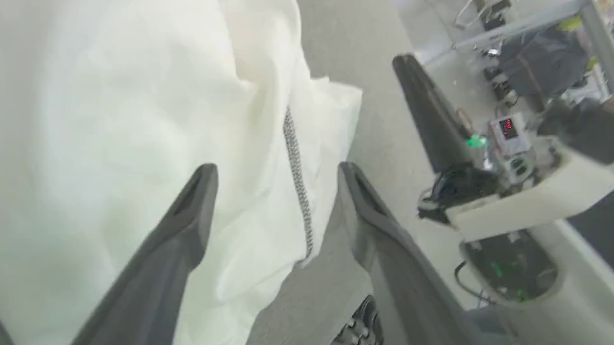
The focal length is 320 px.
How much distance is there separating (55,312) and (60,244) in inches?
1.04

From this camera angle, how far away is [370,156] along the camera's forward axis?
0.33 metres

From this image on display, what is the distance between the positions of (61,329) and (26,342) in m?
0.01

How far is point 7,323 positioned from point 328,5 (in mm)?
351

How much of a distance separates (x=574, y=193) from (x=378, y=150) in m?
0.17

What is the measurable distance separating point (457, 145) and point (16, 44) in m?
0.28

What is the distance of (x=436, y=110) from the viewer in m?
0.27

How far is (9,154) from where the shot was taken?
0.11 meters

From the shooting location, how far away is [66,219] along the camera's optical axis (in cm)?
12.0

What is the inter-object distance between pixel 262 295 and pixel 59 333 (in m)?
0.10

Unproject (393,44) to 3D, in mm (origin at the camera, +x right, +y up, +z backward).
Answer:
(120, 179, -446)

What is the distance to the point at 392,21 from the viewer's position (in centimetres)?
46.7

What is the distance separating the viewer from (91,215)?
0.13 m

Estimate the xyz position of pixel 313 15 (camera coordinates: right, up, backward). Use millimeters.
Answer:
(6, 152, -297)

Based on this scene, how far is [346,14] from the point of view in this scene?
355 millimetres

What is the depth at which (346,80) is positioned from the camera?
31.8 cm

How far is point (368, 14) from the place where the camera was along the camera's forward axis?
15.91 inches

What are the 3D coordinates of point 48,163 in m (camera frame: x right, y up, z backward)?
(-0.106, 0.003, -0.116)
